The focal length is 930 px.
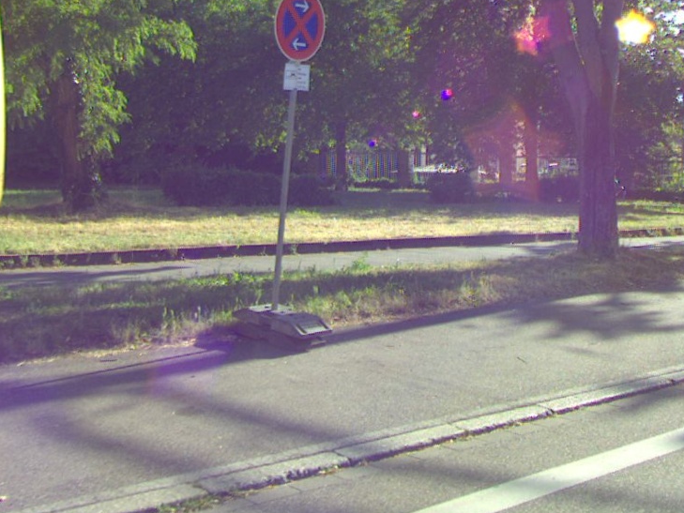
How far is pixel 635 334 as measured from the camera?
9334 mm

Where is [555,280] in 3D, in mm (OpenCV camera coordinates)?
(2681, 283, 11986)

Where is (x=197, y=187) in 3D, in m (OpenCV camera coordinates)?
(-3.38, -1.56, 21.54)

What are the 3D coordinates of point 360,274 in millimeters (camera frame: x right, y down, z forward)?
(206, 189, 10636)

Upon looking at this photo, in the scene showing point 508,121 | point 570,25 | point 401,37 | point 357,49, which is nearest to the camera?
point 570,25

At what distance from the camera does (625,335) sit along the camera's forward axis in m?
9.19

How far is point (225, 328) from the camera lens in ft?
26.8

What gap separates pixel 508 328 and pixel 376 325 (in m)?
1.29

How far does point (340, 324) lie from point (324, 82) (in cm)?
2696

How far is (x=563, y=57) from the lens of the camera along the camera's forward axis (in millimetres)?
14728

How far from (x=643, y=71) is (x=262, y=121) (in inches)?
762

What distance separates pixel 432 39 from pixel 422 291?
2548 centimetres

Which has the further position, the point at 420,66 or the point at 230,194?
the point at 420,66

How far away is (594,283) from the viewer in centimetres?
1236

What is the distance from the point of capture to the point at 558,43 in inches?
580

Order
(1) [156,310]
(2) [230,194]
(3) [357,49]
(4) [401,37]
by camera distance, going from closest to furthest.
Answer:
(1) [156,310] < (2) [230,194] < (3) [357,49] < (4) [401,37]

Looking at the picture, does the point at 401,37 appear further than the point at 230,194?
Yes

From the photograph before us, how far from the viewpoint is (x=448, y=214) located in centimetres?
2134

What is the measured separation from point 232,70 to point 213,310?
31.3m

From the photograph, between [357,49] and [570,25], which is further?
[357,49]

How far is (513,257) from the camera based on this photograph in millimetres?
13896

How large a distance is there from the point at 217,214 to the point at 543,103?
56.2 ft

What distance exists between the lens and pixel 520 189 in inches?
1189
